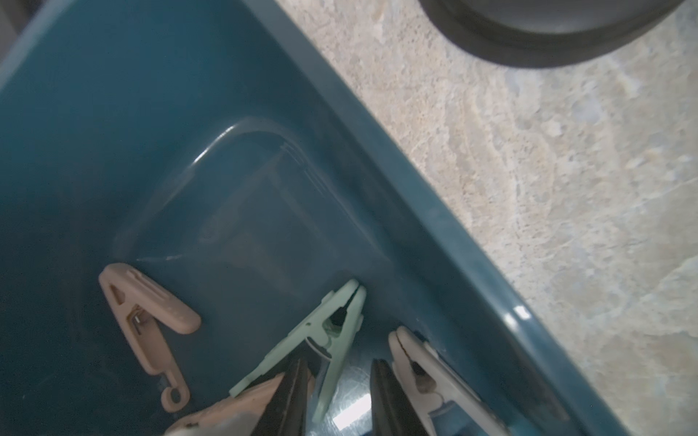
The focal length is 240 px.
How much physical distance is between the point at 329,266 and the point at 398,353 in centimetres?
4.6

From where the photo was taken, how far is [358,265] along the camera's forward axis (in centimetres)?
11.4

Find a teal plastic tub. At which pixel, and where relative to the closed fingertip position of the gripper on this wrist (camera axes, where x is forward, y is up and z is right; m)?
[151,131], offset (0.011, 0.091, -0.082)

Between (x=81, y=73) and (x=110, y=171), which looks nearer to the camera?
(x=81, y=73)

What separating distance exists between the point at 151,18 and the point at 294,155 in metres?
0.063

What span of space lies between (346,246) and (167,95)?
9.4cm

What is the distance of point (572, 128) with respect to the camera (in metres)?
0.101

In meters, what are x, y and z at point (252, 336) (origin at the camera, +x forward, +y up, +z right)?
(0.126, -0.051, -0.044)

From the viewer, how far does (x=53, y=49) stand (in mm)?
71

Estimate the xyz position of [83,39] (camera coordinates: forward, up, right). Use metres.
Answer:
(0.072, 0.053, -0.075)

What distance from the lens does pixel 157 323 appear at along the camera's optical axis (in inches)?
5.30

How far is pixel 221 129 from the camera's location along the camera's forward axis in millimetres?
122

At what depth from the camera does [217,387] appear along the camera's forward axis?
0.130m

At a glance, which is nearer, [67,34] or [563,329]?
[67,34]

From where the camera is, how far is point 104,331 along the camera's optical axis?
12.9 cm

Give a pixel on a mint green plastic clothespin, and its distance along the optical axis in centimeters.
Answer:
(320, 335), 10.8 centimeters

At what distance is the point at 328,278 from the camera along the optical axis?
0.386 ft

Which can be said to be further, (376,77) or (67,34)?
(376,77)

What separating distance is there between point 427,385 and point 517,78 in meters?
0.125
